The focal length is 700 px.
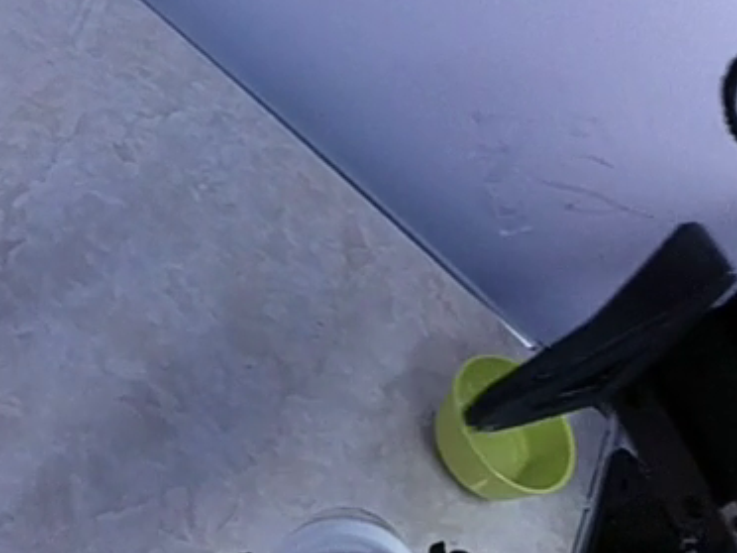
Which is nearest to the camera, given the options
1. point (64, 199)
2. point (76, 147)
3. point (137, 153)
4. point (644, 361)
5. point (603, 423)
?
point (644, 361)

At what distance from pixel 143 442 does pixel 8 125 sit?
25.6 cm

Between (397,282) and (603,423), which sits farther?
(603,423)

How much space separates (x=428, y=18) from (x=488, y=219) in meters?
0.21

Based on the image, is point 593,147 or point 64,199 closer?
point 64,199

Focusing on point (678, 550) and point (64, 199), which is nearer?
point (64, 199)

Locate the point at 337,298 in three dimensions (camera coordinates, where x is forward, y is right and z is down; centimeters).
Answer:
(54.2, -2.4, 1.7)

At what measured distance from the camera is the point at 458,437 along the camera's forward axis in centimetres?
46.9

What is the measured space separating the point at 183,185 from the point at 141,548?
284mm

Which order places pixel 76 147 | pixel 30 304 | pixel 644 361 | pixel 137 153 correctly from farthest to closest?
1. pixel 137 153
2. pixel 76 147
3. pixel 30 304
4. pixel 644 361

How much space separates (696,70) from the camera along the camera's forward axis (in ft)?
1.80

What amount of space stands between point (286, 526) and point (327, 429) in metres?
0.08

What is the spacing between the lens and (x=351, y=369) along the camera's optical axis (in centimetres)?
50.2

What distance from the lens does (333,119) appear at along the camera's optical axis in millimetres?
721

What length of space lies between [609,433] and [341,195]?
1.107 feet

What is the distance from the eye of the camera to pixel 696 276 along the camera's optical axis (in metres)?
0.16

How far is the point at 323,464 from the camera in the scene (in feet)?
1.43

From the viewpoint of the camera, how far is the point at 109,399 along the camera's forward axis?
379mm

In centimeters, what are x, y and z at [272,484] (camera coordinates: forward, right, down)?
(40.6, -5.7, 12.5)

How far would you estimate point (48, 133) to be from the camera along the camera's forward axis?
1.553 ft

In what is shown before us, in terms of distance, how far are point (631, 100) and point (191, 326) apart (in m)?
0.42

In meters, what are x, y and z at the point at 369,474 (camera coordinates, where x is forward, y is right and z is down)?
(0.452, 0.001, 0.131)

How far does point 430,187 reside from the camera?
0.71m
